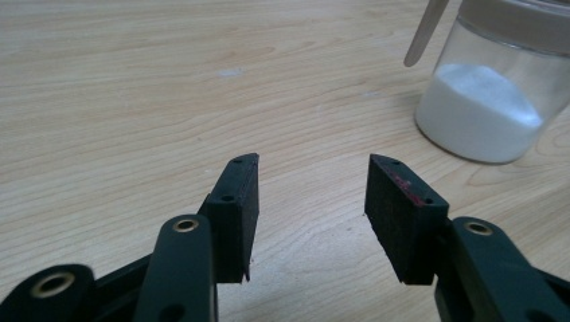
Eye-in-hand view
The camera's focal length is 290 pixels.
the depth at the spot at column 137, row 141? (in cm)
18.8 cm

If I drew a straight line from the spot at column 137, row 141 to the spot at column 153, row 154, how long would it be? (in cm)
1.8 cm

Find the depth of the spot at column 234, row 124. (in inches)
8.2 in

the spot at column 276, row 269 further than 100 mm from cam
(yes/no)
yes

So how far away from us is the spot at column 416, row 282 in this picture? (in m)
0.076 m

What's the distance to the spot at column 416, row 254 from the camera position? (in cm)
7.3 cm

